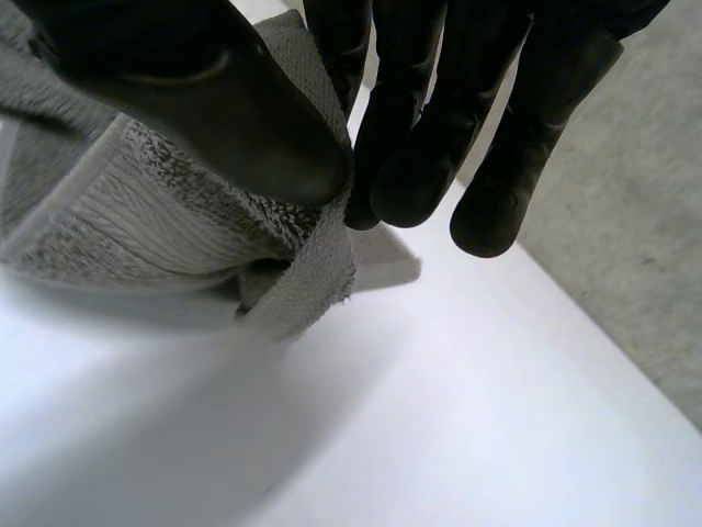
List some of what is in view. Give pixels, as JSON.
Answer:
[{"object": "towel", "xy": [144, 231]}]

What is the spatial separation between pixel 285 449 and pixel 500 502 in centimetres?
15.1

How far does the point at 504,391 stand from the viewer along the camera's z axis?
35.0 cm

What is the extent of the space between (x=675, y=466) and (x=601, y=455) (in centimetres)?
15.2

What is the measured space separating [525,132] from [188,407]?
177 millimetres

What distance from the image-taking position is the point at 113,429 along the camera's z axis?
173 millimetres

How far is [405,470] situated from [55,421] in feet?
0.570

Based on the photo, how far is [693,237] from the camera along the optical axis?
20.94 inches

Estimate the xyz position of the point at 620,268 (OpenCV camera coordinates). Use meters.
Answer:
(0.372, 0.012, 0.584)

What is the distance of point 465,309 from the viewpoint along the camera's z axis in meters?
0.406

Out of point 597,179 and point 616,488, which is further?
point 597,179

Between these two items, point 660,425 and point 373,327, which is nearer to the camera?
point 373,327

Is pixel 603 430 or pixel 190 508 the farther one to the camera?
pixel 603 430

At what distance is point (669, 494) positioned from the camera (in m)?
0.403

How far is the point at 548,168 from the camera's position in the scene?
60.5cm

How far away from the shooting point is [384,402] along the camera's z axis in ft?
0.877

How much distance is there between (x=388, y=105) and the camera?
0.136 meters

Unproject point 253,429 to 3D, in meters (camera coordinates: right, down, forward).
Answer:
(-0.045, 0.082, 0.207)
